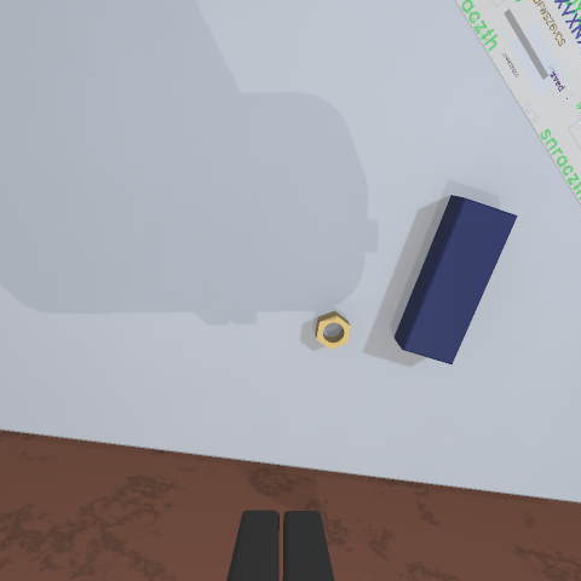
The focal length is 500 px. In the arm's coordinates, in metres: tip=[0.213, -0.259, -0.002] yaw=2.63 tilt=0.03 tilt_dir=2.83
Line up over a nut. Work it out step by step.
Nut: pixel (337, 339)
Where the gripper would land: (275, 378)
Offset right in the picture ≈ 0.025 m
Offset up in the picture ≈ 0.019 m
Picture right, in the arm's axes = (cos(yaw), sin(yaw)) = (cos(2.63), sin(2.63)) = (-0.872, 0.490)
Picture up, in the arm's axes = (-sin(yaw), cos(yaw)) = (-0.490, -0.872)
Move = offset right × picture right + offset up × picture up = 0.025 × (-0.872, 0.490) + 0.019 × (-0.490, -0.872) = (-0.031, -0.004) m
New position = tip + move = (0.213, -0.259) + (-0.031, -0.004) = (0.182, -0.263) m
Distance to move = √((-0.031)² + (-0.004)²) = 0.031 m
Lined up already (within 0.02 m)? 0.031 ≥ 0.02, so no
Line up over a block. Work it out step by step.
Block: pixel (453, 279)
Where the gripper would land: (275, 378)
Offset right in the picture ≈ 0.067 m
Offset up in the picture ≈ 0.047 m
Picture right, in the arm's axes = (cos(yaw), sin(yaw)) = (cos(2.63), sin(2.63)) = (-0.872, 0.490)
Picture up, in the arm's axes = (-sin(yaw), cos(yaw)) = (-0.490, -0.872)
Move = offset right × picture right + offset up × picture up = 0.067 × (-0.872, 0.490) + 0.047 × (-0.490, -0.872) = (-0.081, -0.008) m
New position = tip + move = (0.213, -0.259) + (-0.081, -0.008) = (0.132, -0.267) m
Distance to move = √((-0.081)² + (-0.008)²) = 0.081 m
Lined up already (within 0.02 m)? 0.081 ≥ 0.02, so no
